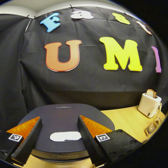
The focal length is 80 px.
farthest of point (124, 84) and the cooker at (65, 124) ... point (124, 84)
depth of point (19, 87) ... 0.50 m
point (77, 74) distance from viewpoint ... 0.52 m
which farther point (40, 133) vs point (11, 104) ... point (11, 104)
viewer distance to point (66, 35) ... 0.51 m
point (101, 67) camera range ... 0.51 m
